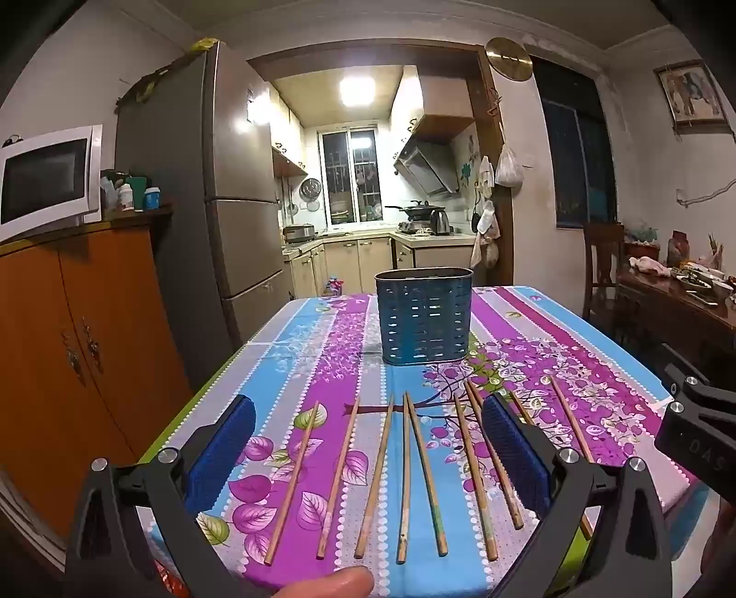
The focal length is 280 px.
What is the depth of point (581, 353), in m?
0.397
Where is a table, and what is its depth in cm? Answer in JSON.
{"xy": [598, 341], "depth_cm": 42.1}
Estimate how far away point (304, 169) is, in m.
2.981
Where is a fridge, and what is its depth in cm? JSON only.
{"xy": [198, 207], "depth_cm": 80.2}
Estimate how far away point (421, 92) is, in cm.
144.2
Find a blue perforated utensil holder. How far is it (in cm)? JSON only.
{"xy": [423, 318], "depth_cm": 42.1}
